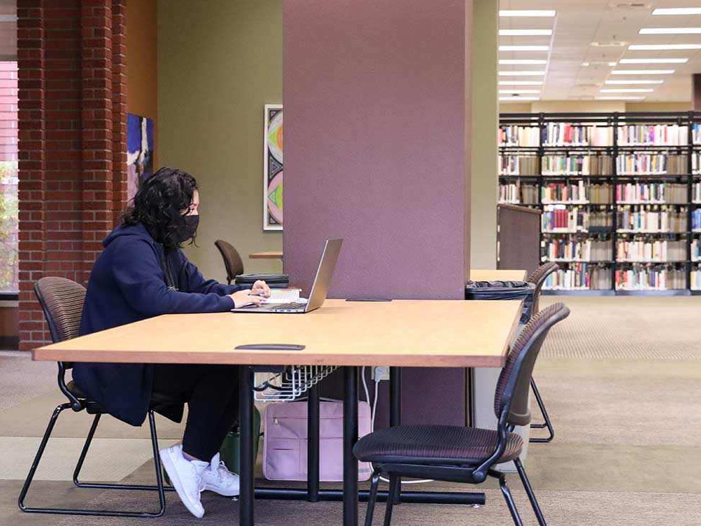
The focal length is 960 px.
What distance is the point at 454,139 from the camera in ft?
12.5

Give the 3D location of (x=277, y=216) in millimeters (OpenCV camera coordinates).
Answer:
(-656, -416, 8637)

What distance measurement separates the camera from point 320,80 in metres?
3.90

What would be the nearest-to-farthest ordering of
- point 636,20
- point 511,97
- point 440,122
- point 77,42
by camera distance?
1. point 440,122
2. point 77,42
3. point 636,20
4. point 511,97

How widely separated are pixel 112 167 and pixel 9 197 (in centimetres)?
102

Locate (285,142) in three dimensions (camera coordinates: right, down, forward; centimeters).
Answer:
(-27, -50, 396)

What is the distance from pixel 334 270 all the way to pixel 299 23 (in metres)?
1.01

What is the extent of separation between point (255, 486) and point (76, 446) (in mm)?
1121

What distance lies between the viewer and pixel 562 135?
41.2ft

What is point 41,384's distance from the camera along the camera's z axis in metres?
5.99

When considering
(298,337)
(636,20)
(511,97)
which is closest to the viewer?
(298,337)

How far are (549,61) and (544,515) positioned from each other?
43.5 ft

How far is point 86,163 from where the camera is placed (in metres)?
7.26

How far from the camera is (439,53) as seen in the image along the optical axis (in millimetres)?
3819

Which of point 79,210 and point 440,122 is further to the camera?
point 79,210

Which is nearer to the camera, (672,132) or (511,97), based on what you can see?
(672,132)

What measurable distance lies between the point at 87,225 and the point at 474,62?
362cm

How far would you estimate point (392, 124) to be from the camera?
3.86 metres

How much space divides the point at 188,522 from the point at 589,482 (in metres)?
1.53

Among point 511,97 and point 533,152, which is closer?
point 533,152

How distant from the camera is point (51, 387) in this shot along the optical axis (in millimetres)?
5890

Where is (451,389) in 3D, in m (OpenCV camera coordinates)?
(0.41, 0.51, 3.84)

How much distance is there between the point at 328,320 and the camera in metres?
2.94
